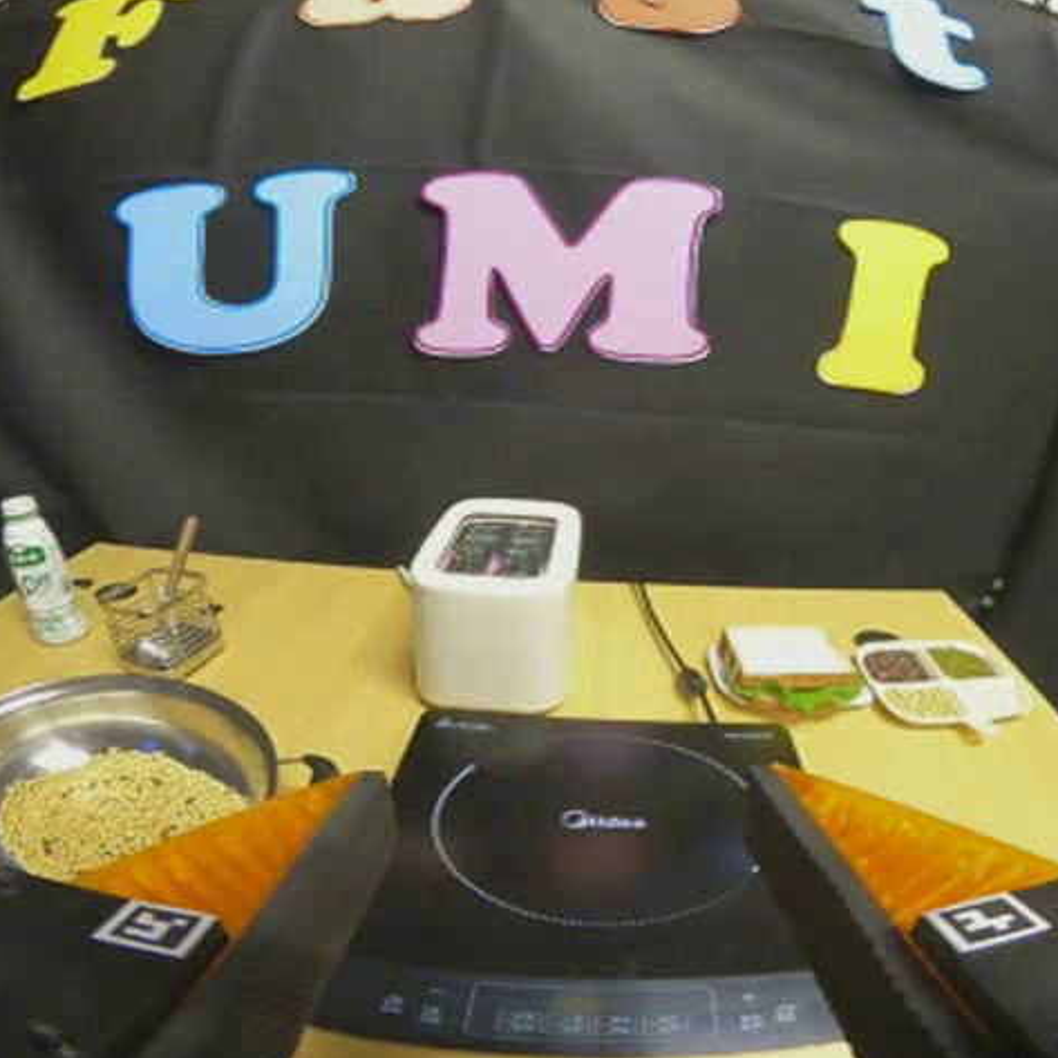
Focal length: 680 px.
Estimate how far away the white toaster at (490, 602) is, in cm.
50.9
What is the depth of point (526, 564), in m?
0.53
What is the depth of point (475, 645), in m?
0.52
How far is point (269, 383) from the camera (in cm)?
83.4
